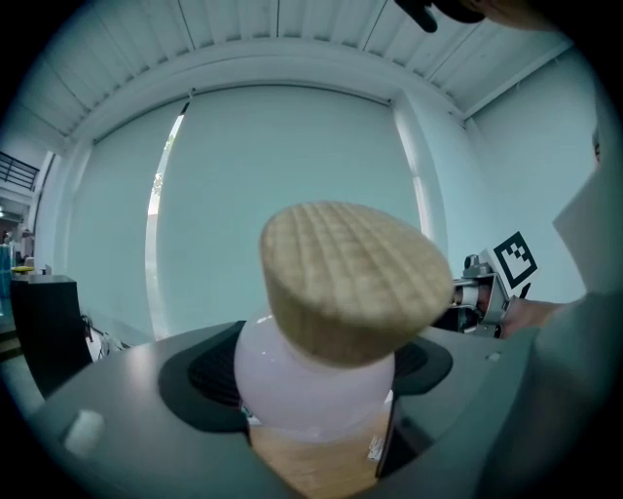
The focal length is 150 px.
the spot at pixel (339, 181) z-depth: 0.80 meters
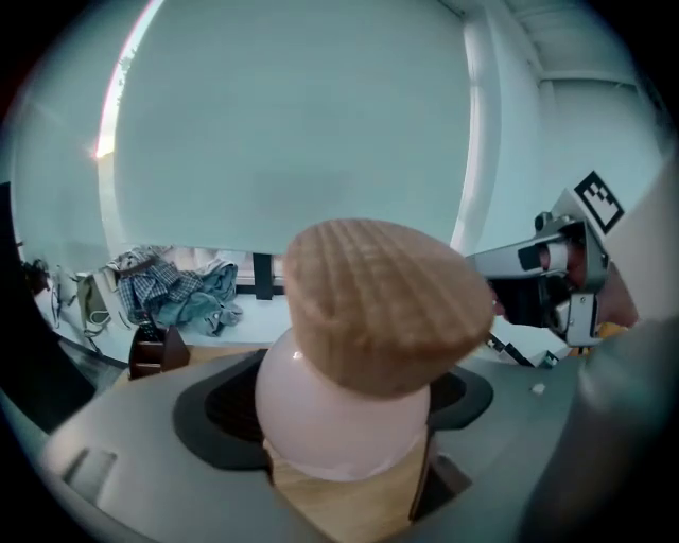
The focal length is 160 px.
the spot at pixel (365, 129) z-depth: 0.47 meters
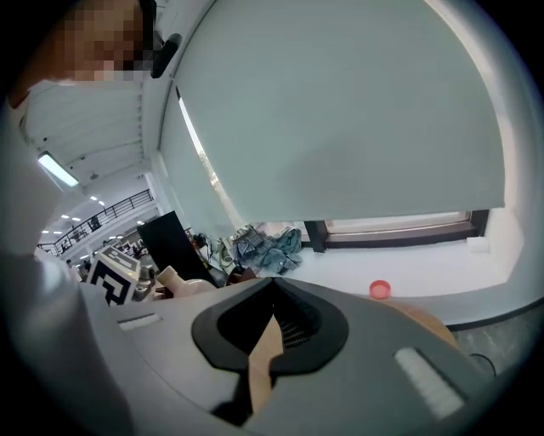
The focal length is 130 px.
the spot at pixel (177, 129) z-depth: 1.18 meters
